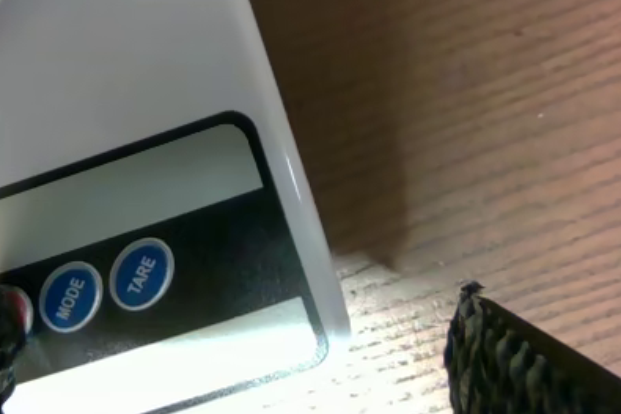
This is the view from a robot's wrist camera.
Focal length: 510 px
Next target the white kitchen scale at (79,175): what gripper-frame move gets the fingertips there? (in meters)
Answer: To land the fingertips on the white kitchen scale, translate the gripper 0.027 metres to the left, 0.028 metres up and 0.007 metres forward.
